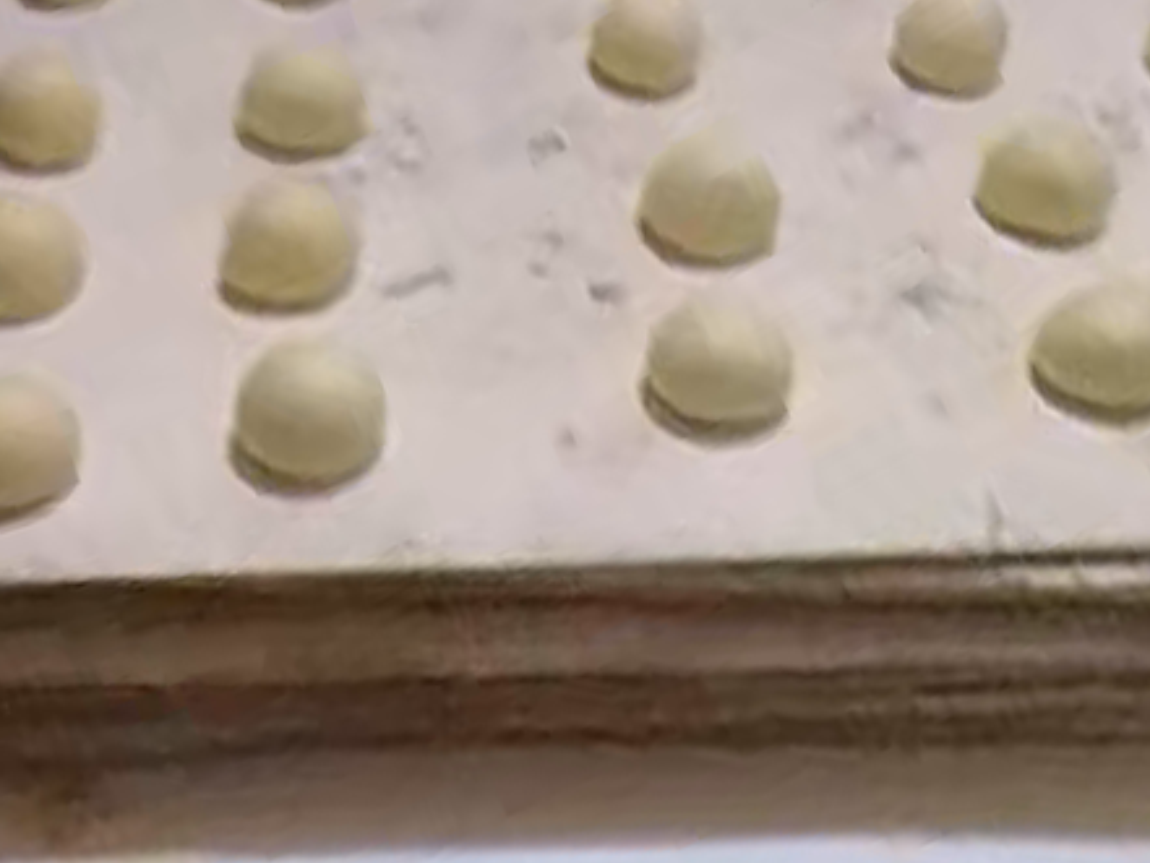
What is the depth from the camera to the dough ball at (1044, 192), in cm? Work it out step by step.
Edge pixels: (974, 186), (1116, 186)
Physical size parallel to the image plane ≈ 5.4 cm
Size in the image = 1116 - 974 = 142 px
Focal length ≈ 1850 px
Depth = focal length * physical size / size in the image = 1850 * 5.4 / 142 = 70.4 cm
